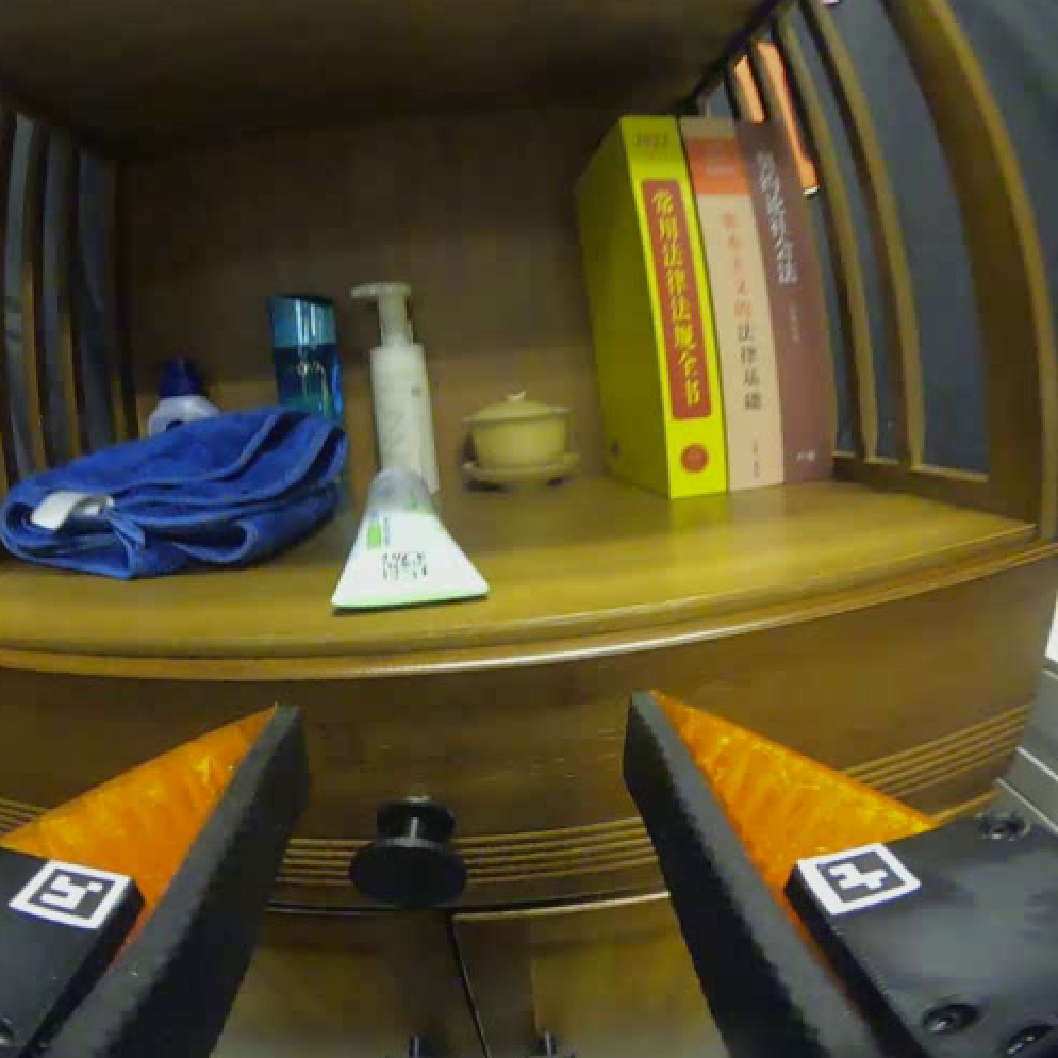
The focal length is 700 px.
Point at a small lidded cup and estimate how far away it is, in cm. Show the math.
Pixel: (518, 437)
Opposite edges: (463, 446), (568, 434)
Apparent size = sqrt((568 - 463)^2 + (446 - 434)^2) = 106 px
True size ≈ 7.7 cm
Depth = focal length * true size / apparent size = 700 * 7.7 / 106 = 50.8 cm
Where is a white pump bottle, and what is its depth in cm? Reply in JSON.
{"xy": [401, 382], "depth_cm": 51.9}
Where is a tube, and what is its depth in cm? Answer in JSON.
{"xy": [407, 546], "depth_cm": 28.5}
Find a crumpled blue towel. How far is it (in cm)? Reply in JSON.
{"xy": [177, 497], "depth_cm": 33.0}
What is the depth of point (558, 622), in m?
0.22
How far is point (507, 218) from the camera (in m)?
0.53
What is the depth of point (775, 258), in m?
0.37
